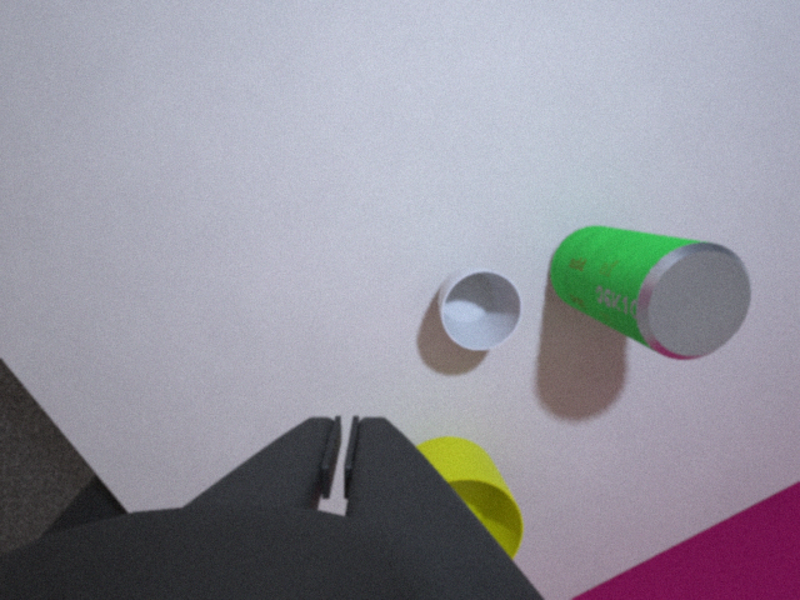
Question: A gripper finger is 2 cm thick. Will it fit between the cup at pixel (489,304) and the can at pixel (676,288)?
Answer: yes

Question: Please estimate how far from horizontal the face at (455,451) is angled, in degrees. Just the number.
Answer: 88

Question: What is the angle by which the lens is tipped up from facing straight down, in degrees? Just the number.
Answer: 15

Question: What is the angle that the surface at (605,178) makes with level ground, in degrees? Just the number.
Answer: 0

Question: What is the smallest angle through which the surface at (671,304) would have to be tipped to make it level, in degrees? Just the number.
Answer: 0

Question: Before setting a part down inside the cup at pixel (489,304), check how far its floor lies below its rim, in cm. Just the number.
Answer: 4

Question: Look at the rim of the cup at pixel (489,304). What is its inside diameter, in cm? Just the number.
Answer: 5

